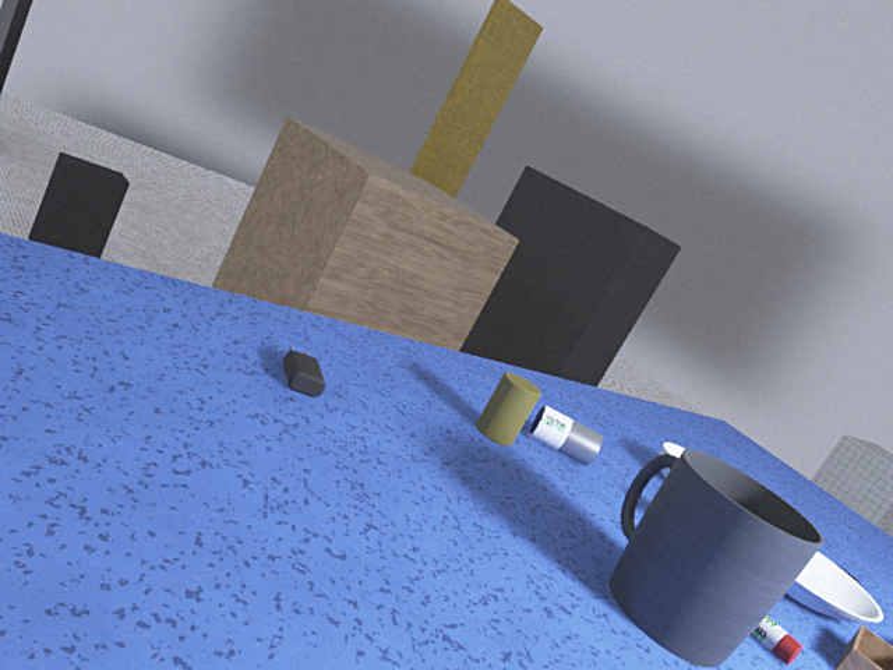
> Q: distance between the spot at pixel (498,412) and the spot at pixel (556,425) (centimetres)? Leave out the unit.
7.8
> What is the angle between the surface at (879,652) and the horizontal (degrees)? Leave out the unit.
90
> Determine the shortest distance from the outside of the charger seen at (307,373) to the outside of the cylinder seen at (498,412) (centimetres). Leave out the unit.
15.7
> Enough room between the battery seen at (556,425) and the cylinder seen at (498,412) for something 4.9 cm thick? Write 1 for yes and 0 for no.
0
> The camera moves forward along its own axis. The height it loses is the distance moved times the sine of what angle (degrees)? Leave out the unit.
13
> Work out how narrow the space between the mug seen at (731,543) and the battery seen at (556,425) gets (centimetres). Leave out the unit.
13.9
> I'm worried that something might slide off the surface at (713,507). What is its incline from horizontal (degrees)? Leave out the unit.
90
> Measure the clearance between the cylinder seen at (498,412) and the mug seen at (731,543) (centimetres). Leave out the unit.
12.0
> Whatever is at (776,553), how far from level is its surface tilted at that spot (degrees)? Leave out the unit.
90
